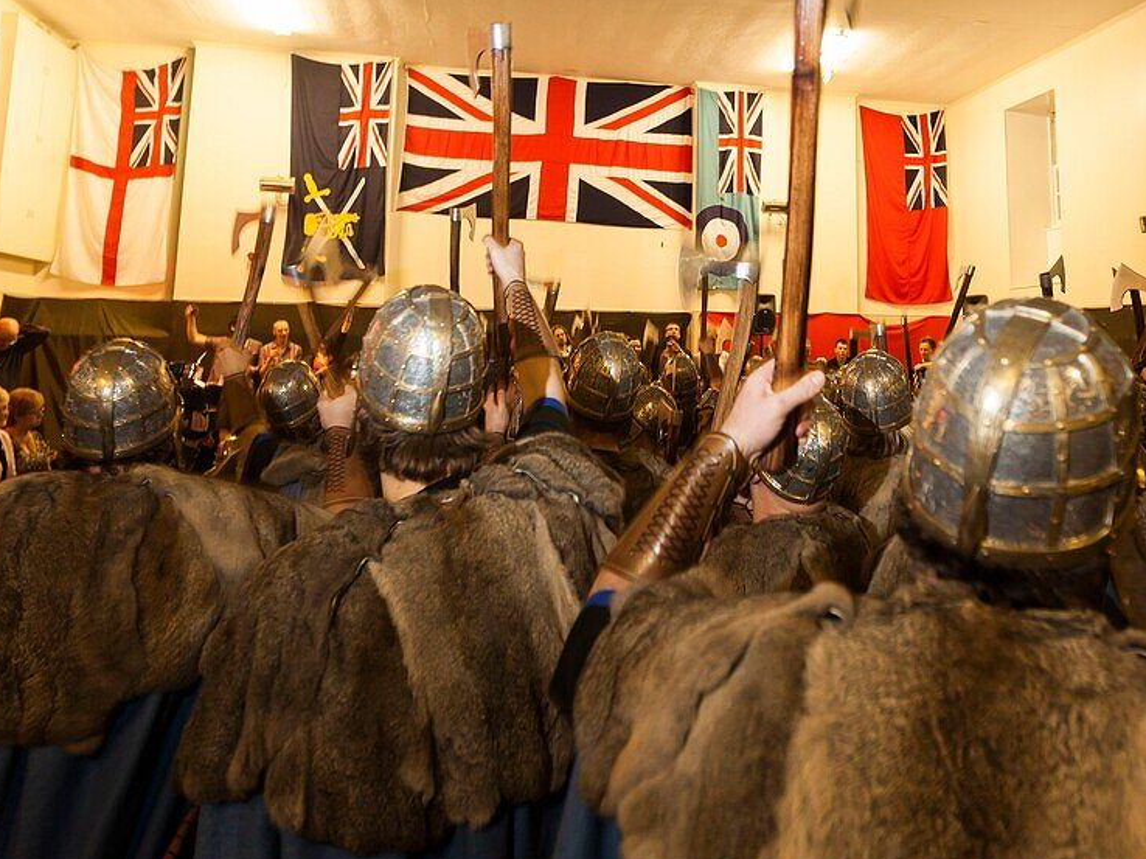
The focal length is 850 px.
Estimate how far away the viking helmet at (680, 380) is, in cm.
534.4
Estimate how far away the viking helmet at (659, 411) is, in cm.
430.5
